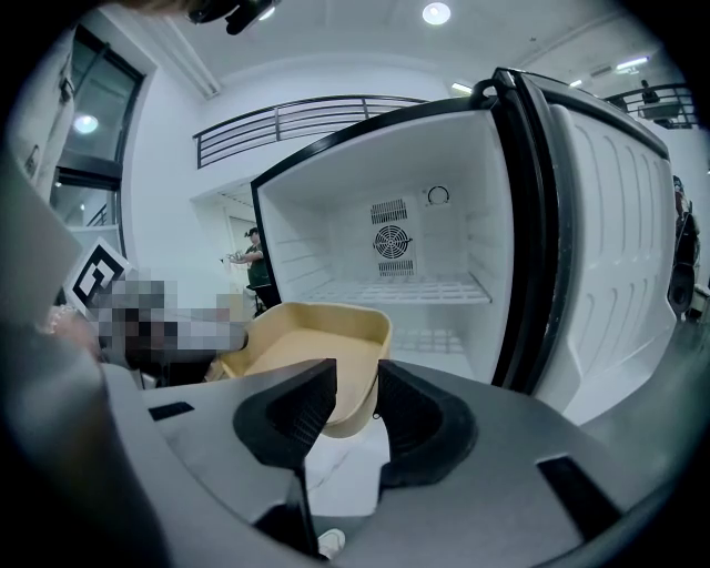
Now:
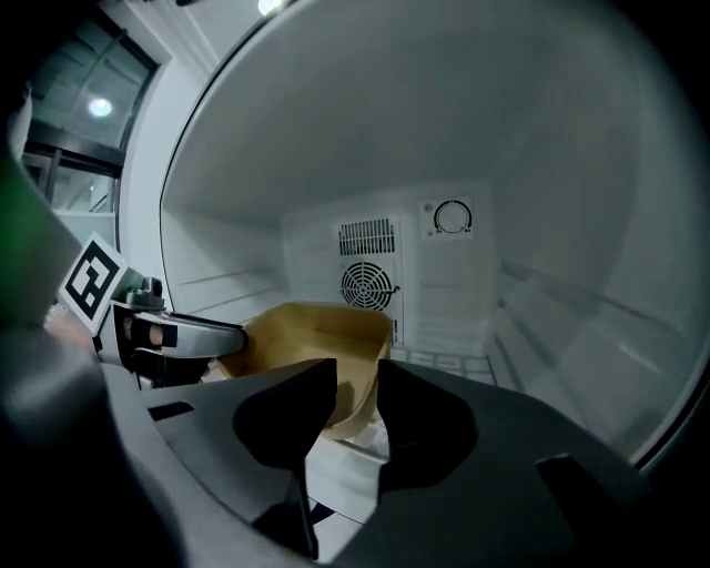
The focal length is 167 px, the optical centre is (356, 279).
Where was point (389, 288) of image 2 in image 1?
[406, 239]
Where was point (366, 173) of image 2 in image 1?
[391, 174]
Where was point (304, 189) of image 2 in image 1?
[354, 183]
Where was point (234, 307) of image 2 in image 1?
[303, 263]
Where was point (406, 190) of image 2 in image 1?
[411, 182]
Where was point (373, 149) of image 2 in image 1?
[399, 165]
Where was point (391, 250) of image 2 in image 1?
[405, 217]
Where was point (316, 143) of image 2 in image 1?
[377, 163]
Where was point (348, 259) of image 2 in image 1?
[379, 225]
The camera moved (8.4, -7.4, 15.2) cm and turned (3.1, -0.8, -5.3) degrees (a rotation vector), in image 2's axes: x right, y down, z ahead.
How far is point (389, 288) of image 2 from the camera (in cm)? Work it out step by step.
Same point in image 1: (406, 239)
Lens distortion: small
Corrected for the turn = (406, 239) rotated by (-3.1, 0.8, 5.3) degrees = (411, 253)
Parallax in y = 253 − 288 = -35 px
Pixels from centre = 253 − 279 = -26 px
Depth = (focal length × move down − pixels from centre × move ahead) / parallax = (167 × (-7.4) − (-26) × 15.2) / (-35) = (-1235.8 − (-395.2)) / (-35) = -840.6 / (-35) = 24.0 cm
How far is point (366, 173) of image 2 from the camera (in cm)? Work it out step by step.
Same point in image 1: (391, 174)
Lens distortion: too large to triangulate
Estimated depth ≈ 16.5 cm
